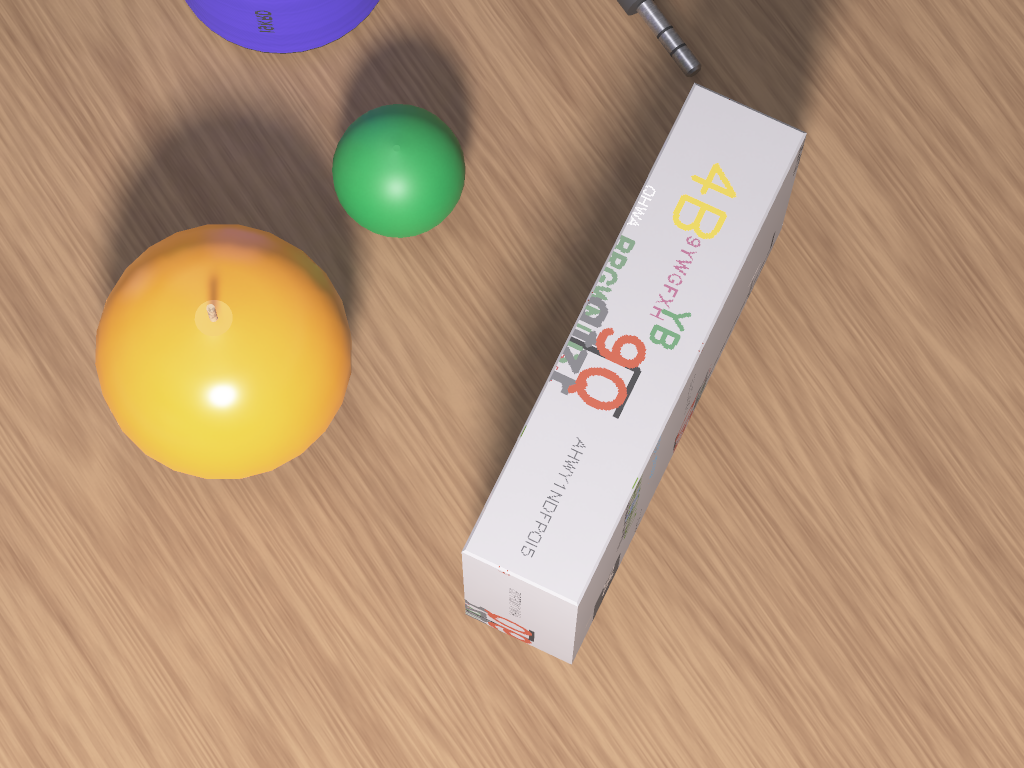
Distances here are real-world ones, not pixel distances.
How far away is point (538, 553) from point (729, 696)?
114mm

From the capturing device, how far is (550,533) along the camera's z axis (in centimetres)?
89.8

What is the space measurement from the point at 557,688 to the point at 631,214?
15.7 centimetres

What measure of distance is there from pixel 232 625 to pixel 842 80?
27.0 centimetres

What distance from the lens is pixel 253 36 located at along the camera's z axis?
40.15 inches

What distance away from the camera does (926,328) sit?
1.01 m

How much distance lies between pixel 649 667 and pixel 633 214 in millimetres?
151

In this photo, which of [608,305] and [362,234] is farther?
[362,234]

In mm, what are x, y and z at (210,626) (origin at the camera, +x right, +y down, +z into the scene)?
(-95, 76, 984)

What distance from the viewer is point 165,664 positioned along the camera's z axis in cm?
98.1

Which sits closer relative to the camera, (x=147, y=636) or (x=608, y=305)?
(x=608, y=305)

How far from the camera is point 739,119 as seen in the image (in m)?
0.93

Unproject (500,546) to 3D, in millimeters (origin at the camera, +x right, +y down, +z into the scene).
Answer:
(-3, 47, 897)

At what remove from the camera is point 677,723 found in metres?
0.98

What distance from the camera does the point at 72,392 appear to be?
1005mm

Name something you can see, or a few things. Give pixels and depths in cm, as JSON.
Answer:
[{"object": "box", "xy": [630, 374], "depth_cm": 91.1}, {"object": "plug", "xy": [664, 34], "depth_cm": 102.8}]

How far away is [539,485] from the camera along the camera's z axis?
902 mm
